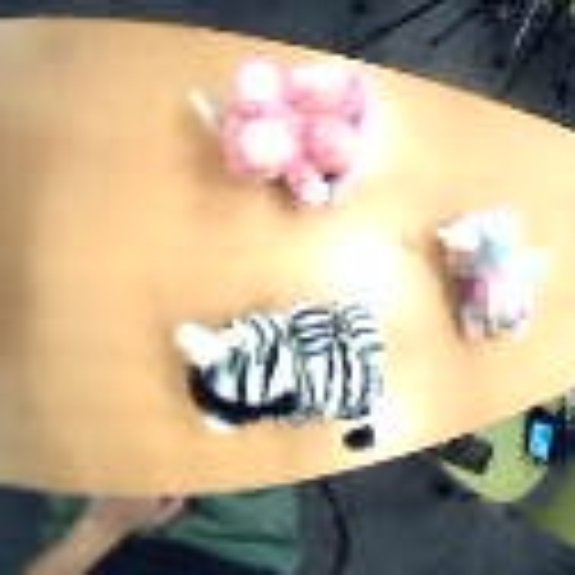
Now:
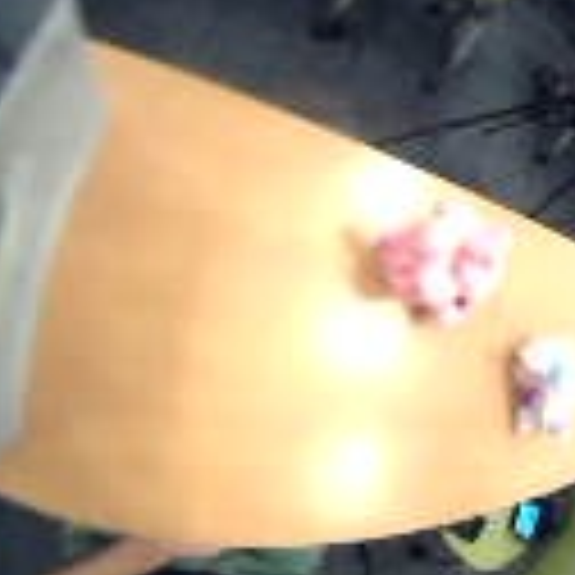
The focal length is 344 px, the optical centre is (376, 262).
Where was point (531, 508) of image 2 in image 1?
[543, 426]
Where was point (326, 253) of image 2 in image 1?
[159, 142]
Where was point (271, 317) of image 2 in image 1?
[106, 224]
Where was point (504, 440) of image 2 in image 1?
[452, 345]
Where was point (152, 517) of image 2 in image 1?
[40, 470]
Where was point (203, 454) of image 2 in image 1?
[65, 391]
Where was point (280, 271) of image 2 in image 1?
[110, 173]
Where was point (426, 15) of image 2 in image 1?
out of view
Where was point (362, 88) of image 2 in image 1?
[284, 20]
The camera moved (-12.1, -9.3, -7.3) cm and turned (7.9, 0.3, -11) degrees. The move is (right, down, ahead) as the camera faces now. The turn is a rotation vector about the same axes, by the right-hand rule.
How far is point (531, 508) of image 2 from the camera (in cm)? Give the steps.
Match in image 1: (543, 426)
Lens distortion: too large to triangulate
Depth ≈ 85.6 cm
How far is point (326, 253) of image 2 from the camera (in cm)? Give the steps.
Match in image 1: (159, 142)
Lens distortion: too large to triangulate
Depth ≈ 35.2 cm
